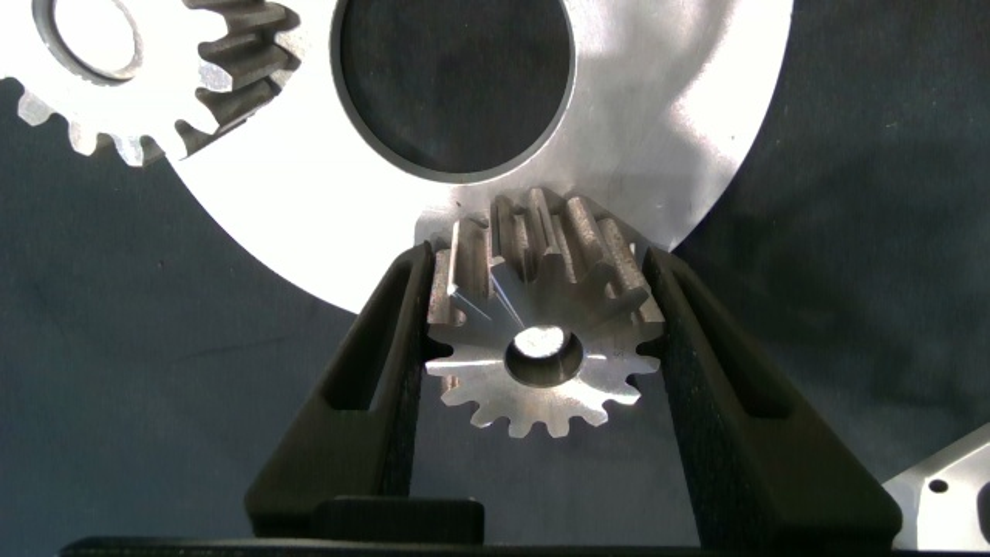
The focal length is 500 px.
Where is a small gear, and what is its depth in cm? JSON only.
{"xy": [545, 311], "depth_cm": 10.2}
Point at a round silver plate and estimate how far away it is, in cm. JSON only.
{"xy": [320, 201], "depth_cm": 12.1}
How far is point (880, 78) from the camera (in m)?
0.115
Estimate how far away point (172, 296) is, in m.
0.142
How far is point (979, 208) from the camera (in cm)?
13.3
